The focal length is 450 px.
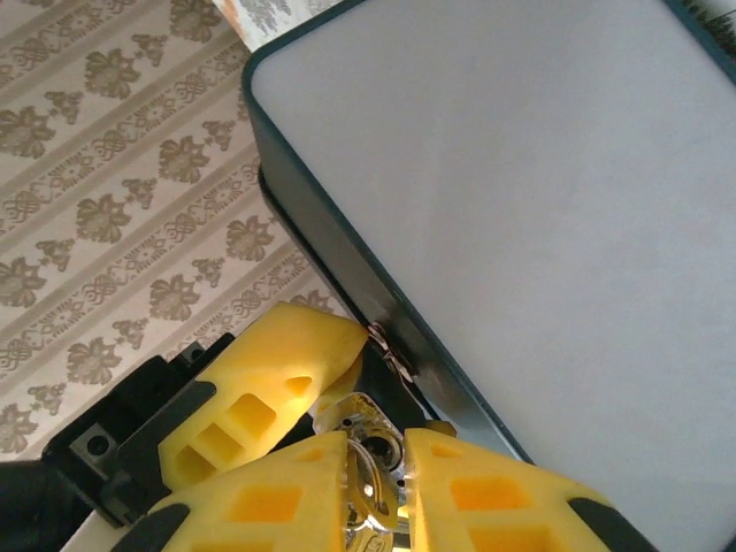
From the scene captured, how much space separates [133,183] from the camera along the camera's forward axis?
61.3cm

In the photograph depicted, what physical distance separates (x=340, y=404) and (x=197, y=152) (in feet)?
2.023

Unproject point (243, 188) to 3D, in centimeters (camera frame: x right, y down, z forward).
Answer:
(-18.5, -12.7, 64.9)

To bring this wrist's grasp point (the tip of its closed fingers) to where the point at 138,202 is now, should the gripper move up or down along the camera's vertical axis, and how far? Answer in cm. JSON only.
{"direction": "up", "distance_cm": 13.6}

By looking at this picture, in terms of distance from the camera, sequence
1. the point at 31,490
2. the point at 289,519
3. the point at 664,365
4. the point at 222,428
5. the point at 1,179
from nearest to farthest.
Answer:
the point at 289,519 < the point at 222,428 < the point at 664,365 < the point at 31,490 < the point at 1,179

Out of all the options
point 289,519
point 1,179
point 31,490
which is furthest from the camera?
point 1,179

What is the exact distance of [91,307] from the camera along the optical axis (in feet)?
1.993

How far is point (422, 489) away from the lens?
0.066 meters

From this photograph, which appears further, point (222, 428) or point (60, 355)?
point (60, 355)

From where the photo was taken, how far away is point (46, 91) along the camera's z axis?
0.581 metres

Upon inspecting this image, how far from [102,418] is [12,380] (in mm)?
597

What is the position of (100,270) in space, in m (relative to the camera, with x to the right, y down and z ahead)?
(-0.370, -0.007, 0.608)

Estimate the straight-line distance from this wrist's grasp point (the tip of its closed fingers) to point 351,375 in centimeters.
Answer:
1.9

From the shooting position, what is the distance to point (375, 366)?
113 mm

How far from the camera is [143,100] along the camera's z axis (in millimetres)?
610

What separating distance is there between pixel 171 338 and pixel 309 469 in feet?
2.062

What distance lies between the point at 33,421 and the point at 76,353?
10.3 centimetres

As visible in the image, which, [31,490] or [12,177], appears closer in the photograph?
[31,490]

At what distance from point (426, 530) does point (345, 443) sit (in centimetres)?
2.5

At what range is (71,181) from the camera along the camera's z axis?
1.948 ft

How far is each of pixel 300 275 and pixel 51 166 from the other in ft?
1.181

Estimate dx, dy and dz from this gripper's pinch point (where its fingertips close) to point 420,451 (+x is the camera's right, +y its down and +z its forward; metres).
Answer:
(0.007, -0.005, -0.016)

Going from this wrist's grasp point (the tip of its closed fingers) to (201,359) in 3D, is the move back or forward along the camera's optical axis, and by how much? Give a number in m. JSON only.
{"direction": "forward", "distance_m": 0.073}

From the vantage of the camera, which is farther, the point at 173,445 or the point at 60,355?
the point at 60,355

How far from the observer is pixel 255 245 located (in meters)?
0.657

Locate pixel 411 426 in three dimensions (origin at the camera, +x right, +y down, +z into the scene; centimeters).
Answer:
(1.0, 3.7, 11.0)

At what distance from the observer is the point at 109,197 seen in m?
0.606
